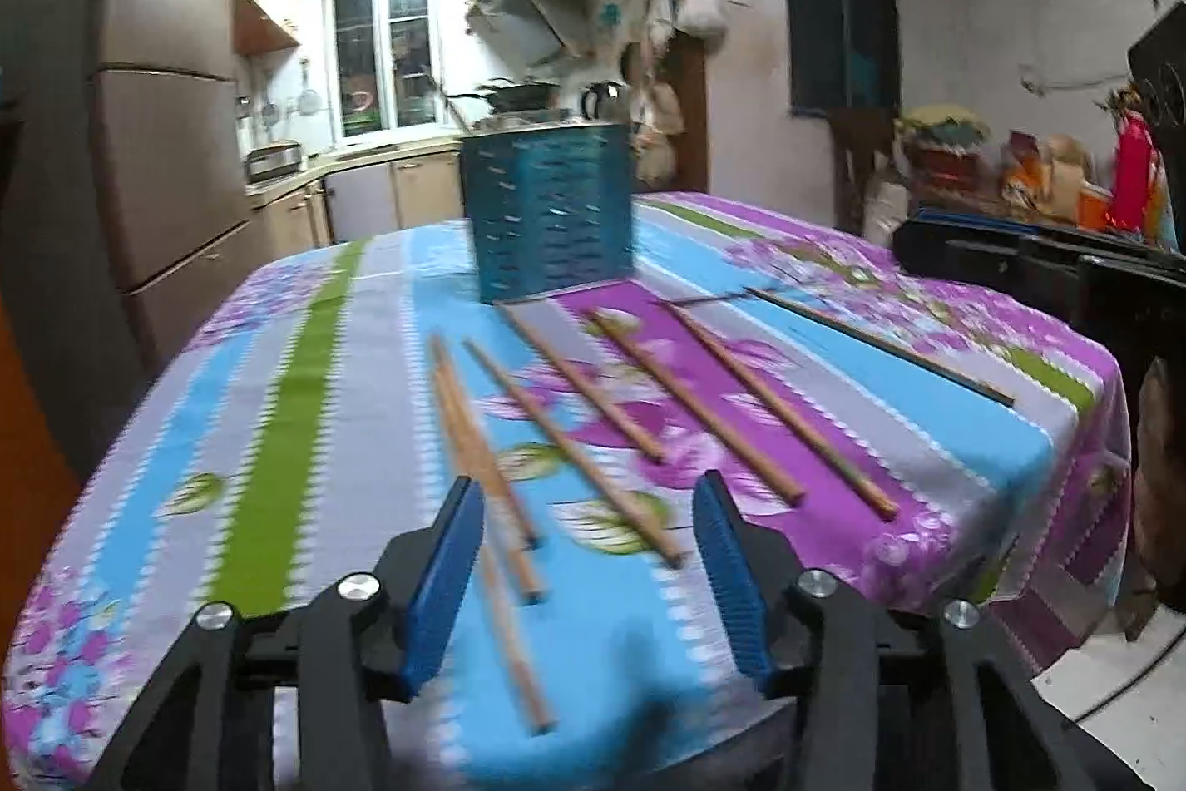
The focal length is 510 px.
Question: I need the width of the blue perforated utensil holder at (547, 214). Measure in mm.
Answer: I'd put it at 135 mm.

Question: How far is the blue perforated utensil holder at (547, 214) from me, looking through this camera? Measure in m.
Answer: It's roughly 0.381 m from the lens.

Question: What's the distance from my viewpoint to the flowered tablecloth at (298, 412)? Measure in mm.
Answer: Approximately 274 mm.

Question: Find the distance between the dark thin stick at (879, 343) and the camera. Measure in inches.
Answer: The camera is 11.8 in from the dark thin stick at (879, 343).

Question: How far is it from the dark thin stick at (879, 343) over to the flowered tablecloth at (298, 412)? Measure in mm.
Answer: Around 372 mm, point to point.

